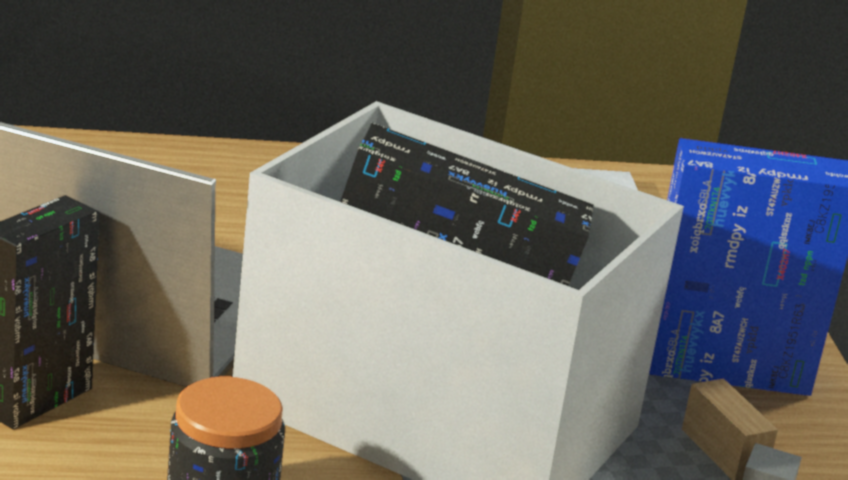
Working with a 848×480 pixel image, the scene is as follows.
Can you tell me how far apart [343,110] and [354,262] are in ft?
7.298

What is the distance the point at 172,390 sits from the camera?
1.575m

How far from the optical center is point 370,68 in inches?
152.16

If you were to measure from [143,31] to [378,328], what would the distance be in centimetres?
255.5

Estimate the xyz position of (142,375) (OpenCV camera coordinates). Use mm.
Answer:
(-247, 119, 1591)

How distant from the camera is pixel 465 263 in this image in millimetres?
1394

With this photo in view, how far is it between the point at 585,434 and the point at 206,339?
13.07 inches

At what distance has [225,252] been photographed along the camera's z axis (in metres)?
1.782

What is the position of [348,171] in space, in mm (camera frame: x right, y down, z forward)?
(-67, -61, 1611)

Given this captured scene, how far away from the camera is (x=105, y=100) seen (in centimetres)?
355.6

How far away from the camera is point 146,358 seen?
1579 mm

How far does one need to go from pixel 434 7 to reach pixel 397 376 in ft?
9.357

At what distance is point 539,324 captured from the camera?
1380 millimetres

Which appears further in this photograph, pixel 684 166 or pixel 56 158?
pixel 684 166

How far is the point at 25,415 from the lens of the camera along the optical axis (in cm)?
150.0

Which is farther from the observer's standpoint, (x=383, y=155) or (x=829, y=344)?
(x=829, y=344)

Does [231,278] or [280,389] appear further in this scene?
[231,278]

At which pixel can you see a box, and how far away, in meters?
(468, 204), 1.468 meters

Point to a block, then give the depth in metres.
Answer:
(725,425), 1.554 metres
